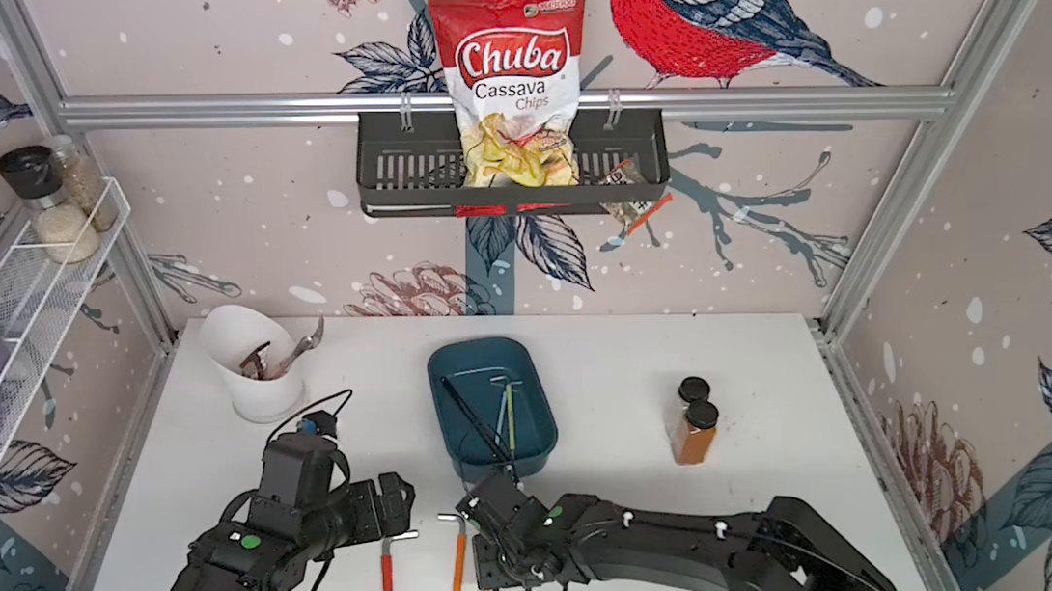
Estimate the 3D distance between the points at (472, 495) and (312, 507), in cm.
17.6
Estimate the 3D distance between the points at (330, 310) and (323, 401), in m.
0.65
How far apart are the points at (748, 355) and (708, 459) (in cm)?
26.4
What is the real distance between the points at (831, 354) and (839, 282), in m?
0.13
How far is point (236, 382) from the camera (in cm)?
103.2
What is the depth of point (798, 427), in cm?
109.7
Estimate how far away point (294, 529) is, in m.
0.63
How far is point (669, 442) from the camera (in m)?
1.07
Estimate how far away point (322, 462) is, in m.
0.65
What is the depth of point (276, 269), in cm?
119.8
